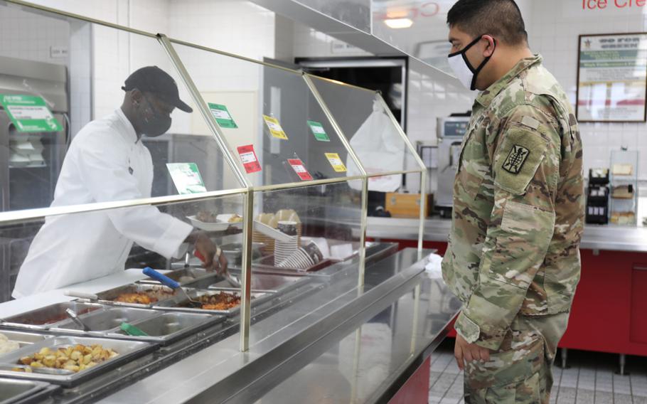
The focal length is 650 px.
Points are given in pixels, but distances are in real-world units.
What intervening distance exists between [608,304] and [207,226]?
3455 millimetres

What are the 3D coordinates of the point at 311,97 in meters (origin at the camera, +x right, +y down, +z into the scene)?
(-0.05, -0.44, 2.72)

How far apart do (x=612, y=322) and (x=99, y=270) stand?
3.65m

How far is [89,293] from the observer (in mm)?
1643

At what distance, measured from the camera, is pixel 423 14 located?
9.41 ft

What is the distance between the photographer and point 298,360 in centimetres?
177

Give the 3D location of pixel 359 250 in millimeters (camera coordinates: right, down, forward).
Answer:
(147, 200, 2666)

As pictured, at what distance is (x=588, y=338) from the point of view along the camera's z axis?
436cm

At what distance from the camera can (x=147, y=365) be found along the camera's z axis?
1.47 meters

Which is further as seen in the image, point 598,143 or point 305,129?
point 598,143

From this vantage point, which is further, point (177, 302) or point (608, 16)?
point (608, 16)

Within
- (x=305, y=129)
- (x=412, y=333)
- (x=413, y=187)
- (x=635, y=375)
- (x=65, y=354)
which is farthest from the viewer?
(x=413, y=187)

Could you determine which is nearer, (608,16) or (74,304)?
(74,304)

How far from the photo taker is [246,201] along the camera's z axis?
1640 millimetres

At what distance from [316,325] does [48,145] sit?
904 mm

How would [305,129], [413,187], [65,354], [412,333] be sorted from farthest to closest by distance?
[413,187] → [305,129] → [412,333] → [65,354]

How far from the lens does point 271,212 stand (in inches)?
88.9

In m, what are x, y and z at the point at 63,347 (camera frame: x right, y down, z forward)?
(-0.58, 0.32, 1.45)

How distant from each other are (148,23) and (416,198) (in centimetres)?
310

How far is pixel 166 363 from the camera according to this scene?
150cm

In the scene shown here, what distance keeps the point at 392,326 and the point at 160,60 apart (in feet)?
3.82

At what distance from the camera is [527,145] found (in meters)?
1.63

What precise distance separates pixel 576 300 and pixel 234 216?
3343 mm
